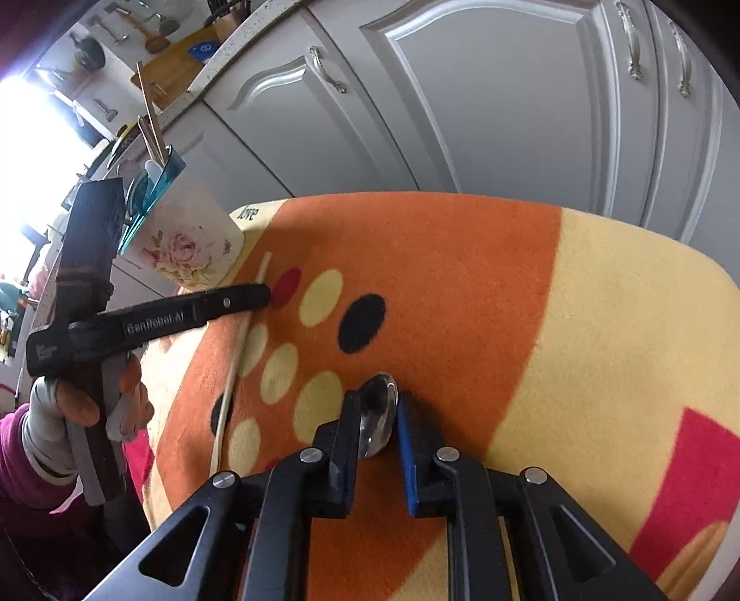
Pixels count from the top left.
1. In this picture, how far from the camera is point x=371, y=394 in millimetres?
127 millimeters
2. What's the distance from my viewpoint to point x=168, y=166 in millimetres?
179 millimeters
3. Point x=309, y=441 closer than 70 millimeters to the lens?
no
4. How far does the camera sit from point x=475, y=272 in millimetres?
139 millimeters
